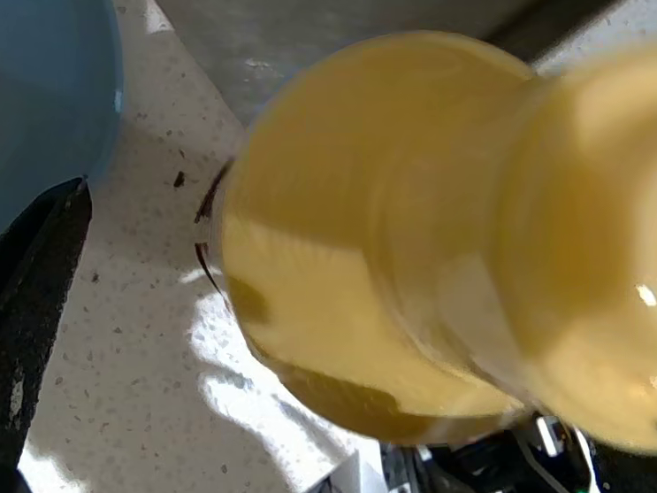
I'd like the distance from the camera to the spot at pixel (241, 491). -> It's 11in away.
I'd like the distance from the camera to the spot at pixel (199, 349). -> It's 10in away.
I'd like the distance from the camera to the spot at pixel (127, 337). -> It's 10in away.
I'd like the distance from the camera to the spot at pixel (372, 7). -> It's 20in away.
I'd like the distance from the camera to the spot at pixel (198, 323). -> It's 10in away.
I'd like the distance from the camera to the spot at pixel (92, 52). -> It's 9in away.
